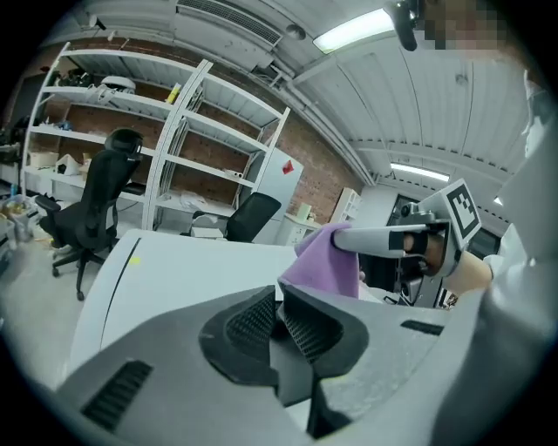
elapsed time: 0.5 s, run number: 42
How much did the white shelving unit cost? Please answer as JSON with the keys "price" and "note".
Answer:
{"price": null, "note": "The price can't be told from the photo."}
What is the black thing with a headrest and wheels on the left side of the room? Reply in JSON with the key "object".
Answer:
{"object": "office chair"}
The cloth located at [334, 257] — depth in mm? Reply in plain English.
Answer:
149 millimetres, roughly.
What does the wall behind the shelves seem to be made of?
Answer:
Brick
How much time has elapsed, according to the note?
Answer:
0.5 s
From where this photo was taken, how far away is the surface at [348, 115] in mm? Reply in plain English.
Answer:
Depth: 1901 millimetres.
